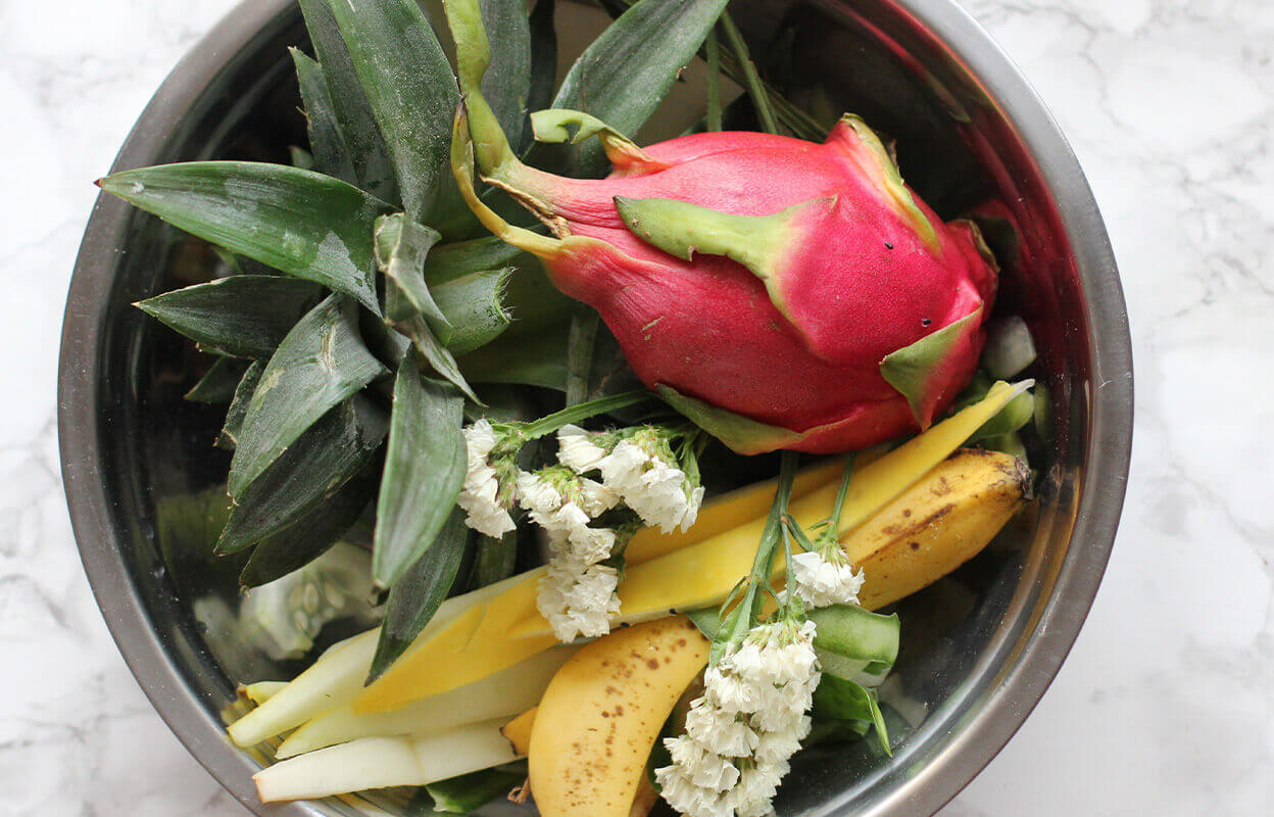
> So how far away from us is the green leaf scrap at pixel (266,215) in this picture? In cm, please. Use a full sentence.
The green leaf scrap at pixel (266,215) has a depth from the camera of 30.8 centimetres.
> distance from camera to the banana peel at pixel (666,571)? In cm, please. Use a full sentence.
The depth of the banana peel at pixel (666,571) is 36.4 centimetres.
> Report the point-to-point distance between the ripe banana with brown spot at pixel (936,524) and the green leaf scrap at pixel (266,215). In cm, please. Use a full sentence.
The estimated distance from the green leaf scrap at pixel (266,215) to the ripe banana with brown spot at pixel (936,524) is 18.5 centimetres.
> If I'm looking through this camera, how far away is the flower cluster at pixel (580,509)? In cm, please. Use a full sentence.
The distance between the lens and the flower cluster at pixel (580,509) is 32.6 centimetres.
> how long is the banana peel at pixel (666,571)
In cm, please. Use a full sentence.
Based on the photo, the length of the banana peel at pixel (666,571) is estimated at 19.9 centimetres.
